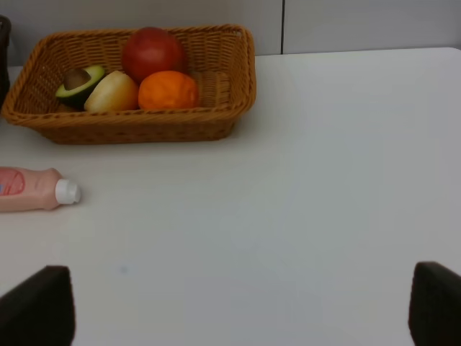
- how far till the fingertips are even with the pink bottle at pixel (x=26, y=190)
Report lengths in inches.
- 12.5 inches
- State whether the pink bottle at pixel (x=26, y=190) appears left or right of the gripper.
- left
